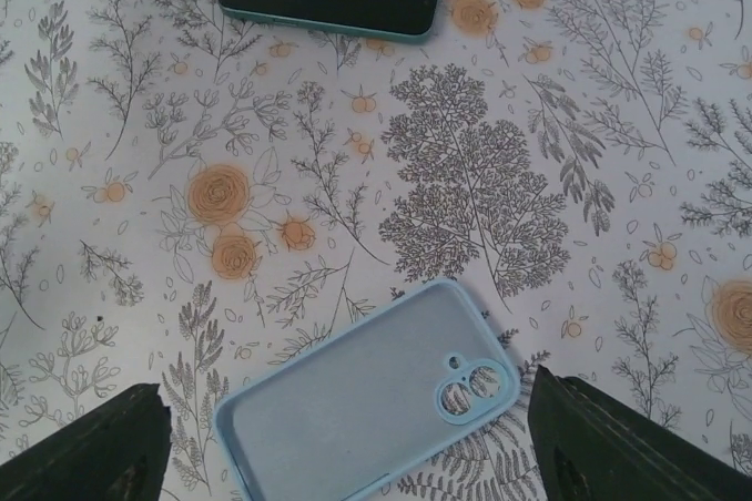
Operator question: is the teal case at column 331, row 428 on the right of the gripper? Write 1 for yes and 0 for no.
0
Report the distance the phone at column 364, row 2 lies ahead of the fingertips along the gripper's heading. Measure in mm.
approx. 278 mm
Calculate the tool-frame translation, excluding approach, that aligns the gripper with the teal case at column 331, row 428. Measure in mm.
left by 14 mm, down by 127 mm
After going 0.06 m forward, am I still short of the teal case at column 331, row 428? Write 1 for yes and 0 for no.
1
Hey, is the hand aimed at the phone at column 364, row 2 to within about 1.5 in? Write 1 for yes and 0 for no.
0
